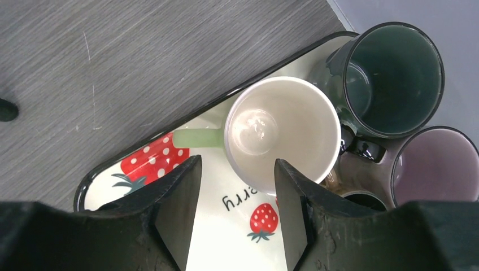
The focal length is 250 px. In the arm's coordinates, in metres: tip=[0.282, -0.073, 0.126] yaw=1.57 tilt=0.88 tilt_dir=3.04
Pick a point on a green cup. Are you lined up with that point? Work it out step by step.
Green cup: pixel (378, 77)
Where the gripper would land if lowered straight down: (234, 162)
Gap right in the image: about 0.160 m
Gap up in the image: about 0.080 m
Image right, in the arm's axes = (cos(yaw), sin(yaw)) = (cos(1.57), sin(1.57)) = (0.001, 1.000)
Image up, in the arm's axes = (-sin(yaw), cos(yaw)) = (-1.000, 0.001)
Move = gap right * image right + gap up * image up = 0.160 * (0.001, 1.000) + 0.080 * (-1.000, 0.001) = (-0.080, 0.160) m
Target = tip + move = (0.282, -0.073) + (-0.080, 0.160) = (0.202, 0.087) m
Distance to move = sqrt((-0.080)^2 + 0.160^2) = 0.179 m
Lined up (within 0.02 m)? 0.179 >= 0.02, so no
